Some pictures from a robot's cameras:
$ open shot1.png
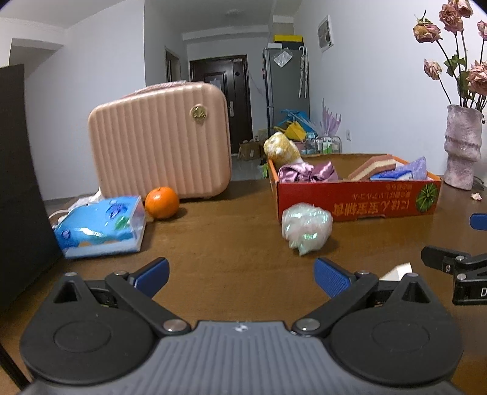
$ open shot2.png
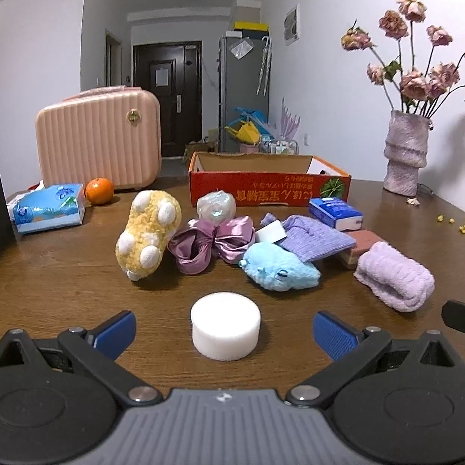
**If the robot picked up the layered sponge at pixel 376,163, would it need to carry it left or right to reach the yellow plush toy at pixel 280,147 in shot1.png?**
left

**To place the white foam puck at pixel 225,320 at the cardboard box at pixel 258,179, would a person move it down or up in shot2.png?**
up

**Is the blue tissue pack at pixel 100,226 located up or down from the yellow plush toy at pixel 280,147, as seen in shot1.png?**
down

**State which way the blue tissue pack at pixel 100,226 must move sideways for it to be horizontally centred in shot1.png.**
right

